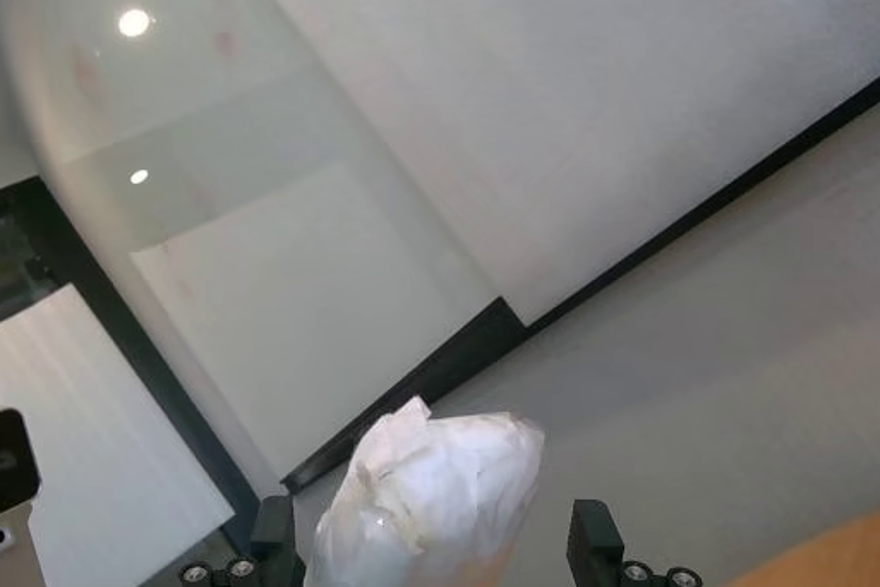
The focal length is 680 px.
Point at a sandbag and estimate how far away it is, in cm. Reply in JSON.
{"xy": [424, 508], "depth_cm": 14.0}
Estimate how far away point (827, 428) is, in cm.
52.4
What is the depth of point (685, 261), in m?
0.55
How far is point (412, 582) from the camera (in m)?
0.15
